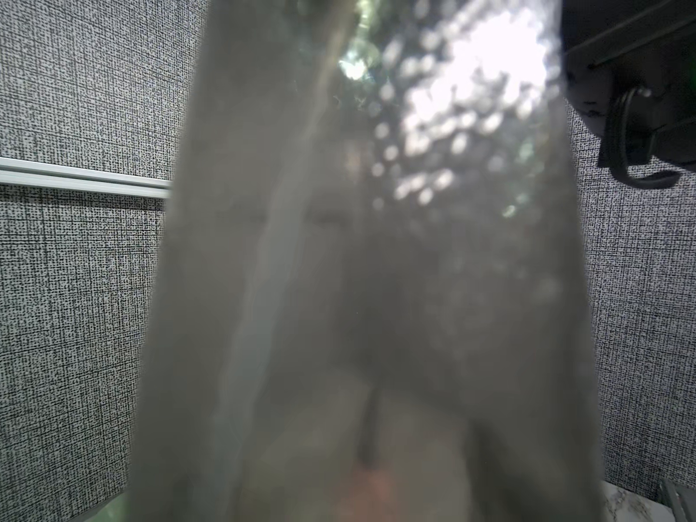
The distance from the camera to the spot at pixel (137, 128) is 0.456 m.
The spot at pixel (38, 208) sits 0.380 m from the camera.
Measured in 3D, the distance from the spot at pixel (69, 406) to the spot at pixel (20, 480) is 0.091 m.
By my estimate, the spot at pixel (666, 234) is 0.482 m from the camera.
The spot at pixel (32, 496) is at a depth of 0.393 m.
Seen from the camera, the spot at pixel (20, 480) lies at a depth of 0.383 m.
The actual distance between the spot at pixel (666, 234) and the spot at pixel (137, 128) is close to 0.872 m.
The spot at pixel (28, 184) has a depth from the camera of 0.357 m.
